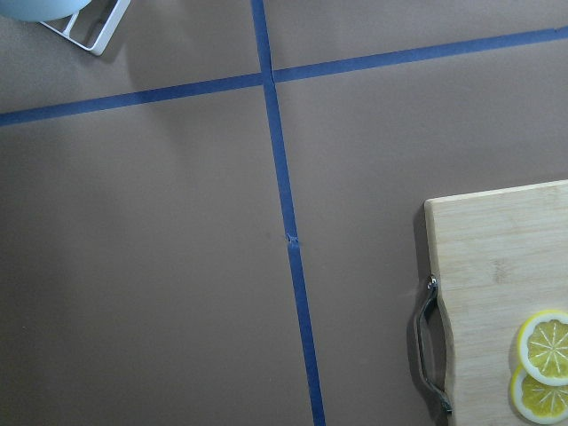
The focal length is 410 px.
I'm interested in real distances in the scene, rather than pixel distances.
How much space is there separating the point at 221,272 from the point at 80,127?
6.44 inches

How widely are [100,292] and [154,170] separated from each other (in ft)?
0.36

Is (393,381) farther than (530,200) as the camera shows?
Yes

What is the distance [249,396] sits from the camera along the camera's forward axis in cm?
34.7

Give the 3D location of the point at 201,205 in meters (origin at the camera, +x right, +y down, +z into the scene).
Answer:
(-0.067, -0.008, 0.337)

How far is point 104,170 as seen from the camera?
1.099ft

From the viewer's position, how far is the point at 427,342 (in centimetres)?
34.2

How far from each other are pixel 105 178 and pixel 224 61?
0.14 metres

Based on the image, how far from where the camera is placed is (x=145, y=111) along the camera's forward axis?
1.089 ft

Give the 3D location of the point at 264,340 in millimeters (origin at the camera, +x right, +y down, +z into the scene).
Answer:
(-17, 104, 344)

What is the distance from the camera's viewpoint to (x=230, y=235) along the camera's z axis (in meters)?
0.34

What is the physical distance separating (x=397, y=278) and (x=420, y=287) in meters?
0.02

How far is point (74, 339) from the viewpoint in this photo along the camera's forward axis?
34.4 centimetres

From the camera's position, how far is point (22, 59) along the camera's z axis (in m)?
0.33

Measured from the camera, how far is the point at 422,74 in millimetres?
330

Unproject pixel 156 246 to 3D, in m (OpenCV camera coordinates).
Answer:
(-0.105, 0.025, 0.339)

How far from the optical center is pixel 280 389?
347 mm

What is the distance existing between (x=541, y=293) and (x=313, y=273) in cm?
18.0

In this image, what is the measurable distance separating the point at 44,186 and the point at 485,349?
1.237 ft
